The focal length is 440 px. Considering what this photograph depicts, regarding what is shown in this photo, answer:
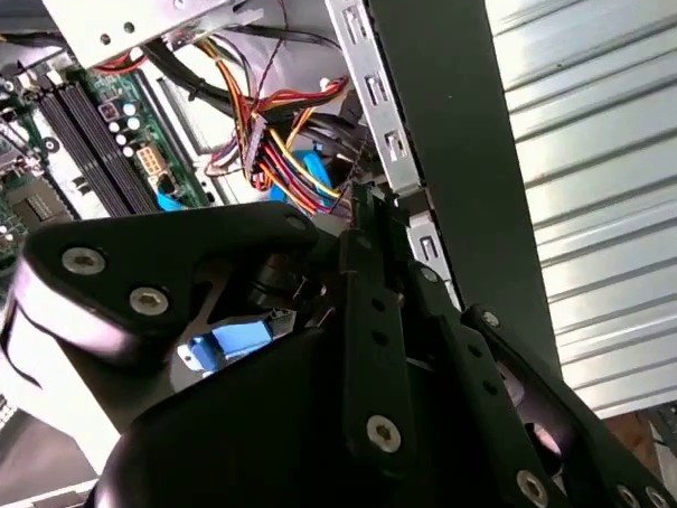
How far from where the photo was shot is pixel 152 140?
32.3 centimetres

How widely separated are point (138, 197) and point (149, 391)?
11.65 inches

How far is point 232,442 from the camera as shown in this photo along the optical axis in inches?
2.42

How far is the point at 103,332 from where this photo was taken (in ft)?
0.215

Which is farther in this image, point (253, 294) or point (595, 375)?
point (595, 375)

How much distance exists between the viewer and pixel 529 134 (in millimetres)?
336

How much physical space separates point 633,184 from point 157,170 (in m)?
0.374

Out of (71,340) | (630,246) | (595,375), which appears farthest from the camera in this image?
(595,375)

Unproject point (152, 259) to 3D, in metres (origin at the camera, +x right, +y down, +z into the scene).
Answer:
(-0.033, 0.001, 0.079)

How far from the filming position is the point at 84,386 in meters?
0.065

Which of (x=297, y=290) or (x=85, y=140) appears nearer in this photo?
(x=297, y=290)

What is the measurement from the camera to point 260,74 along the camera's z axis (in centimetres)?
30.9

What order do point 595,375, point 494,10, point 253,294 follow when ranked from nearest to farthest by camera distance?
point 253,294 → point 494,10 → point 595,375

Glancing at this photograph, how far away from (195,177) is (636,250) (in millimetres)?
375

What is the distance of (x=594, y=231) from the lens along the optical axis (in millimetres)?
374

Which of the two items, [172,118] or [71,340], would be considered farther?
[172,118]

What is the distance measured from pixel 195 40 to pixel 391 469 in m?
0.295

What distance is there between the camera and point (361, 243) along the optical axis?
0.398ft

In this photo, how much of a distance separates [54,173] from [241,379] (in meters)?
0.334

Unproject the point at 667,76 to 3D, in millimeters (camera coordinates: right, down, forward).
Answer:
(236, -127, 316)

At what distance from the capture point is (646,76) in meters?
0.315

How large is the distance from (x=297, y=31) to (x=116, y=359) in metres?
0.282

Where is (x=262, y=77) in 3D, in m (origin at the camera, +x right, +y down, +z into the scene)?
(-0.054, -0.125, 0.310)
